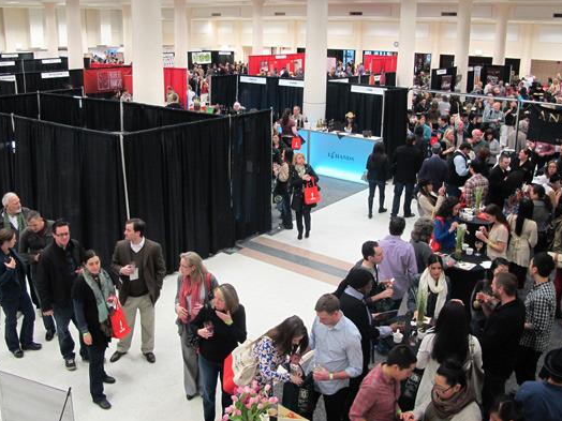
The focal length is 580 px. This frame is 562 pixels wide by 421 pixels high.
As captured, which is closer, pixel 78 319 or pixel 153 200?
pixel 78 319

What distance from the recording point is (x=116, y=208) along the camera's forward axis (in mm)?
6617

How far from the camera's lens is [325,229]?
29.4ft

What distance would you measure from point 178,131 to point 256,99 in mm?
8617

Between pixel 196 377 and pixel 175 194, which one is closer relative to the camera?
pixel 196 377

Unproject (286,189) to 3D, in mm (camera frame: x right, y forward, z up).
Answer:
(84, 8295, 309)

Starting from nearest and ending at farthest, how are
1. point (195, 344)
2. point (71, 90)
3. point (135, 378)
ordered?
point (195, 344), point (135, 378), point (71, 90)

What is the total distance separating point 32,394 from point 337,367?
6.31 feet

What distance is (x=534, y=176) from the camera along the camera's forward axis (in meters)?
9.42

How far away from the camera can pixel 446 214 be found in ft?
20.2

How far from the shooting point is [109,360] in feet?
17.6

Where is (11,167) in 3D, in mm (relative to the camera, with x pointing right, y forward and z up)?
(-3891, 8207, 619)

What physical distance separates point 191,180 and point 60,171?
5.28 ft

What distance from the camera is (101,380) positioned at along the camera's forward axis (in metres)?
4.68

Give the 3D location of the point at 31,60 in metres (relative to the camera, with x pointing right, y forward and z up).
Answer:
(-8.87, 20.25, 5.34)

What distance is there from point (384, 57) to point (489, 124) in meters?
8.55

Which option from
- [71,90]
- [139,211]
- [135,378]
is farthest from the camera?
[71,90]

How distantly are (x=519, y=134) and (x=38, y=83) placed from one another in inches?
446

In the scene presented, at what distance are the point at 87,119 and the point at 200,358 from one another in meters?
7.30

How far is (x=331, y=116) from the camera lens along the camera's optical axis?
1382 centimetres

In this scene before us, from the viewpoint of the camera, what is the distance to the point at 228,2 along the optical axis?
25.7 meters

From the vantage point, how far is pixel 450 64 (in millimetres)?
27367

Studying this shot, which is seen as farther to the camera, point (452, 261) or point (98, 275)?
point (452, 261)
